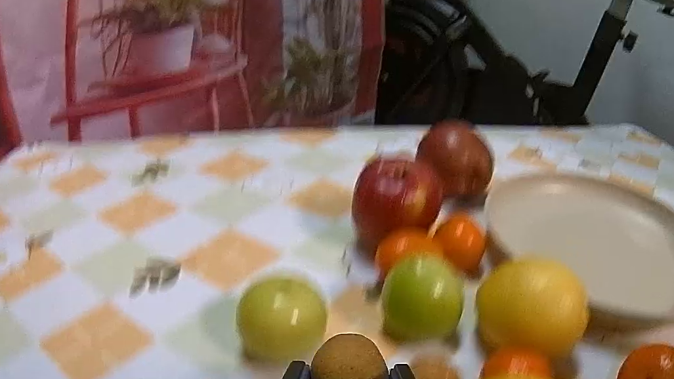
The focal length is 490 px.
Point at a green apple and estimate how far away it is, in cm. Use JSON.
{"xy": [281, 317], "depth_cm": 23.4}
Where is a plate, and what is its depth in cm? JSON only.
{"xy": [646, 266], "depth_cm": 33.1}
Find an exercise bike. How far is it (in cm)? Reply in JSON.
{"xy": [427, 79], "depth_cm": 138.9}
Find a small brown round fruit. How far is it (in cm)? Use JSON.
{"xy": [350, 376], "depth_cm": 14.5}
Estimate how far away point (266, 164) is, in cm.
45.8
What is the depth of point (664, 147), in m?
0.582
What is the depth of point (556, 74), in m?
1.387
